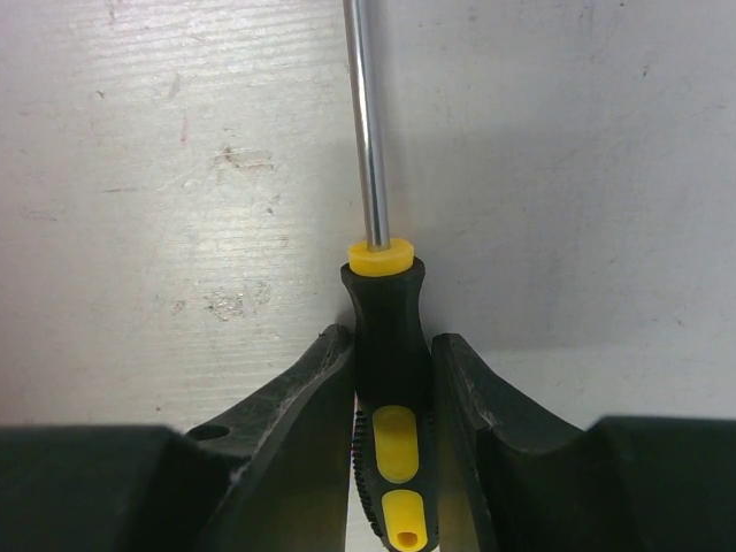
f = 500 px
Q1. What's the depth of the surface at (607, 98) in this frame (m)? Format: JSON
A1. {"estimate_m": 0.118}

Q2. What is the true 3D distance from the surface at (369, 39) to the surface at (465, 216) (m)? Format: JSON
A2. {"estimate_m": 0.050}

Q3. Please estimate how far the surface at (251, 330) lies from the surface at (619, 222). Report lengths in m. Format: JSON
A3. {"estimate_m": 0.110}

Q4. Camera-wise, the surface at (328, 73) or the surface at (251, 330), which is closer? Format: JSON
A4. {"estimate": "surface at (328, 73)"}

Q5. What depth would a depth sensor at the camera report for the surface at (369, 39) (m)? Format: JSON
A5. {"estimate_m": 0.115}

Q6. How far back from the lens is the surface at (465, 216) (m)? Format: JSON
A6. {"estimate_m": 0.134}

